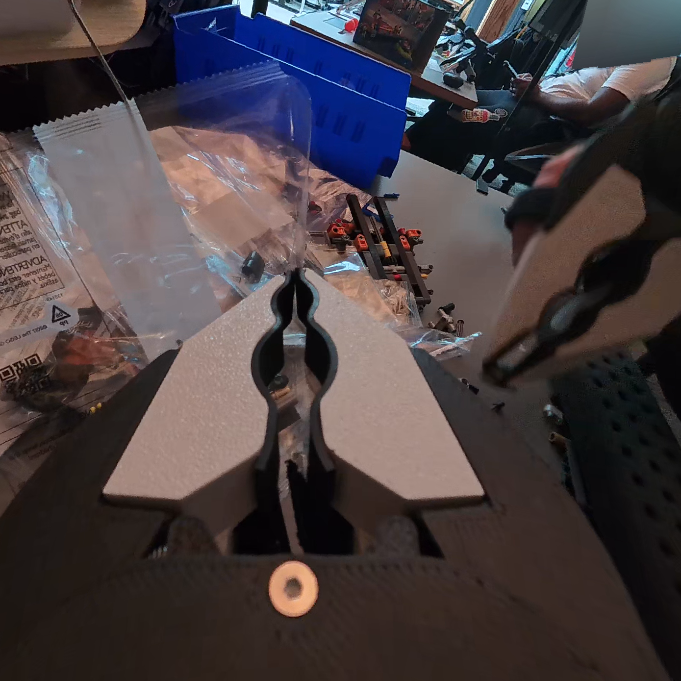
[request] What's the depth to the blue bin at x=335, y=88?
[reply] The distance from the camera to the blue bin at x=335, y=88 is 0.42 meters.
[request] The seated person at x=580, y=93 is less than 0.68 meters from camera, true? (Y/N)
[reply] N
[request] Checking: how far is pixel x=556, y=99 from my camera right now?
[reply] The distance from the camera to pixel x=556, y=99 is 1.61 meters.
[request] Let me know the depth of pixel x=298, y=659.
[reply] In camera coordinates, pixel x=298, y=659 has a depth of 0.05 meters.
